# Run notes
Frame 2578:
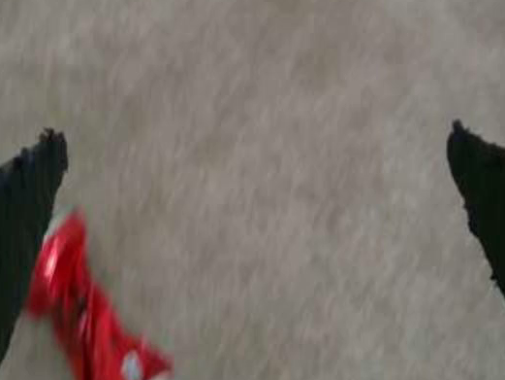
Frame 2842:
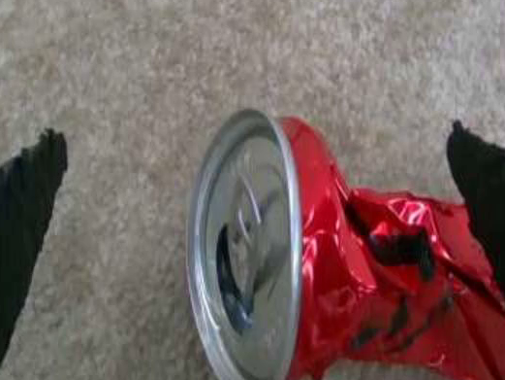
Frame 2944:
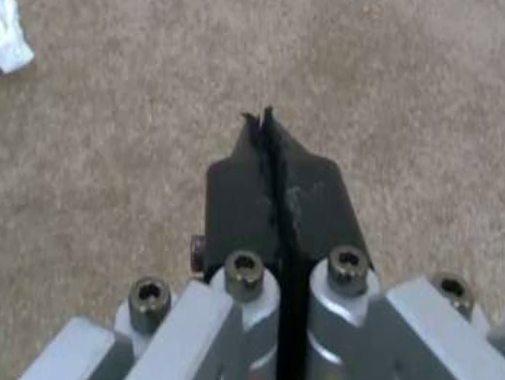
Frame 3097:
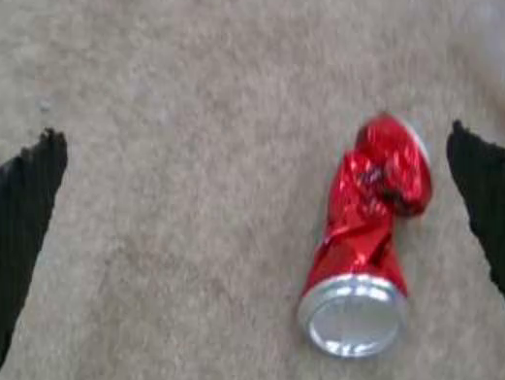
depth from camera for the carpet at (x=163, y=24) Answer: 38.0 cm
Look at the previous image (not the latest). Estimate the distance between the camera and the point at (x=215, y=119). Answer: 37.3 cm
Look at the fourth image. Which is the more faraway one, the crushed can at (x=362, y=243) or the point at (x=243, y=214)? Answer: the point at (x=243, y=214)
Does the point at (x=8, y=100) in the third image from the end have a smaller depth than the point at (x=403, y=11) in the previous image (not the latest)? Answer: yes
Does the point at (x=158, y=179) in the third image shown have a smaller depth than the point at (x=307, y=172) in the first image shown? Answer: yes
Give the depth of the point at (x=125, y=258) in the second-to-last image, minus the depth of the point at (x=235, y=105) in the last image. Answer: -4.9 cm
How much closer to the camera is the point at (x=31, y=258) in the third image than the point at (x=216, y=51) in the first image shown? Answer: 15.6 cm
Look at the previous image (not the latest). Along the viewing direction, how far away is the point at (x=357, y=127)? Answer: 41.0 cm
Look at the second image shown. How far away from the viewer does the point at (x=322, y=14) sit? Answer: 19.6 cm
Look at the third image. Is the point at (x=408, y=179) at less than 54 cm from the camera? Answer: yes
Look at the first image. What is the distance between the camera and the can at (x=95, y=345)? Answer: 25.6 cm
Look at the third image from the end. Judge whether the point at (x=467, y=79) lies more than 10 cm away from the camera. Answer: yes
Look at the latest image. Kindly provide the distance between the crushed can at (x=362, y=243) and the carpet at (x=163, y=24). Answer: 21.9 cm
